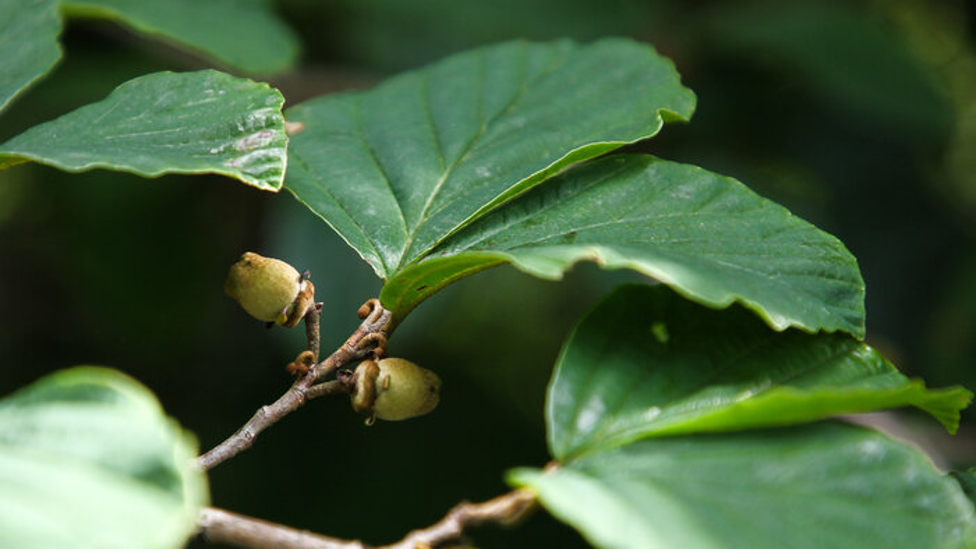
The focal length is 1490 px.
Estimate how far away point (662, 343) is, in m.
0.221
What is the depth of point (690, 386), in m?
0.216
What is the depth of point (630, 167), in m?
0.248
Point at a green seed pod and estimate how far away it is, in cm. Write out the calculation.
Location: (269, 289)
Edge pixels: (230, 269), (307, 308)
Apparent span = sqrt((307 - 230)^2 + (308 - 269)^2) = 86 px
Actual span ≈ 1.4 cm
Distance = focal length * actual span / apparent span = 1490 * 1.4 / 86 = 24.3 cm
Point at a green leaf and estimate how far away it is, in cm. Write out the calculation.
Location: (661, 243)
Edge pixels: (389, 280), (854, 259)
Apparent span = sqrt((854 - 389)^2 + (280 - 259)^2) = 465 px
Actual span ≈ 7.3 cm
Distance = focal length * actual span / apparent span = 1490 * 7.3 / 465 = 23.4 cm
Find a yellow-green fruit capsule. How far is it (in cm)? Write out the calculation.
Location: (395, 389)
Edge pixels: (356, 386), (439, 392)
Apparent span = sqrt((439 - 356)^2 + (392 - 386)^2) = 83 px
Actual span ≈ 1.3 cm
Distance = focal length * actual span / apparent span = 1490 * 1.3 / 83 = 23.3 cm
